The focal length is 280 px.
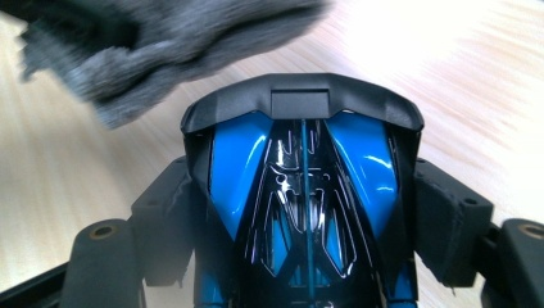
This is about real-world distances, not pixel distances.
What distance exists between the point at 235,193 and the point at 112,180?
16.6 cm

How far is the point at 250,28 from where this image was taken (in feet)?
0.440

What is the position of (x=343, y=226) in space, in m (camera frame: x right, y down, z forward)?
(0.018, 0.019, 0.071)

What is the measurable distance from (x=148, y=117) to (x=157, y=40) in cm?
11.3

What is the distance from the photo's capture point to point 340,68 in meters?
0.246

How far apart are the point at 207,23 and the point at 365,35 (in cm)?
19.3

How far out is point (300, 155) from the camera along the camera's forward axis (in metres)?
0.075

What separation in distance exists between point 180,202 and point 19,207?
0.658 ft

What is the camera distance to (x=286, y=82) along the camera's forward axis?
0.075 meters

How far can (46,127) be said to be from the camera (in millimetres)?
235

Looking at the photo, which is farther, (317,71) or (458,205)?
(317,71)

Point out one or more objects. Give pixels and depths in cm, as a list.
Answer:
- toy car (358, 159): 7.2 cm
- cloth (159, 39): 13.3 cm

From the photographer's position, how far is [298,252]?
2.82 inches

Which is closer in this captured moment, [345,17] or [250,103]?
[250,103]

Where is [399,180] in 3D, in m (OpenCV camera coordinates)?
(0.033, 0.007, 0.072)

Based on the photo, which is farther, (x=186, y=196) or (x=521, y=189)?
(x=521, y=189)

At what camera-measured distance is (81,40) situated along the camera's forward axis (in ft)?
0.429

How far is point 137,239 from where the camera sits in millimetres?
61
